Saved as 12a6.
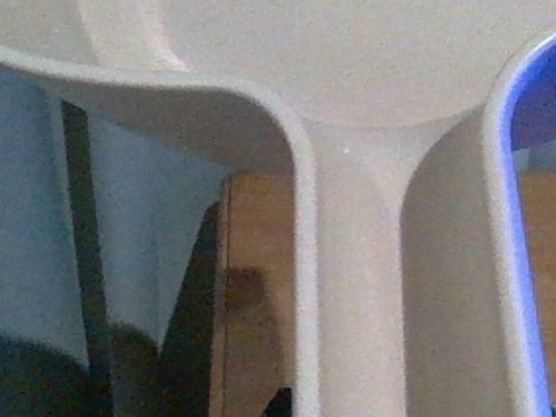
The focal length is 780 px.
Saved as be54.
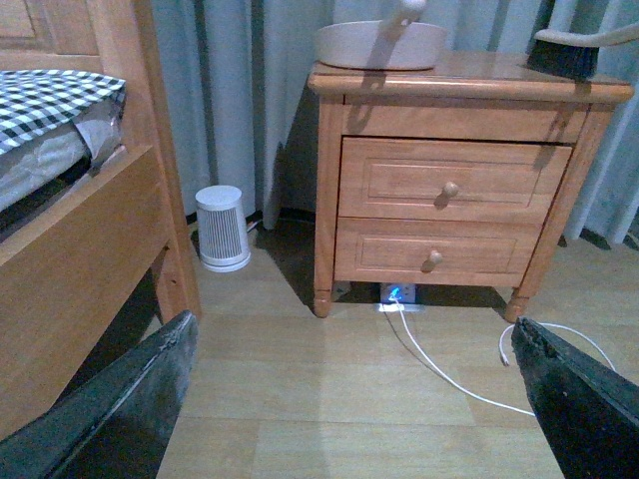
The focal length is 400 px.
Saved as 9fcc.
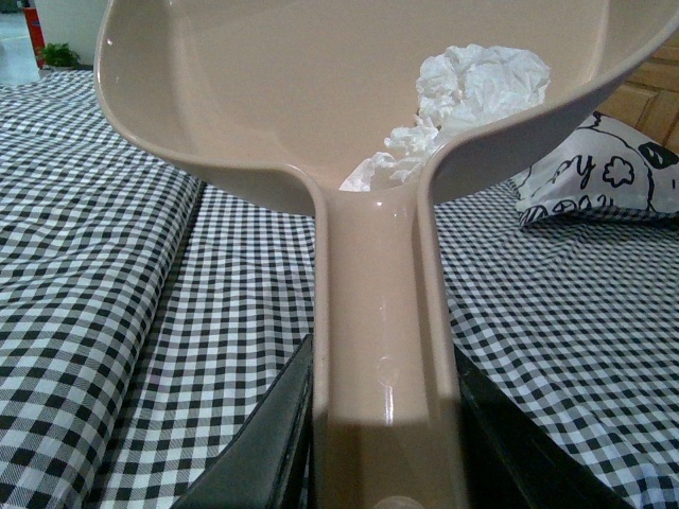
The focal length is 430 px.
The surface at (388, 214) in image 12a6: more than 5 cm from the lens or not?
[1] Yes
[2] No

1

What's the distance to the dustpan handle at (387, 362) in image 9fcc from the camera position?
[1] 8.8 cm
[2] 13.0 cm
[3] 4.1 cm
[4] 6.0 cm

1

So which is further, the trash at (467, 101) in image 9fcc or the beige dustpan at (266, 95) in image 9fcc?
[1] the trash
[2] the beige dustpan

2

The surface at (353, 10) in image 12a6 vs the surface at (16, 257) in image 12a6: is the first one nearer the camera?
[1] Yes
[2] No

1

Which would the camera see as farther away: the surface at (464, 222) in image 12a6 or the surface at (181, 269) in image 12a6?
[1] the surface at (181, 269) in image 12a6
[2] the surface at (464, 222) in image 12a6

1

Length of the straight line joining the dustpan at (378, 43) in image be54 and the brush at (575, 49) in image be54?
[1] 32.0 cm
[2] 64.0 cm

1

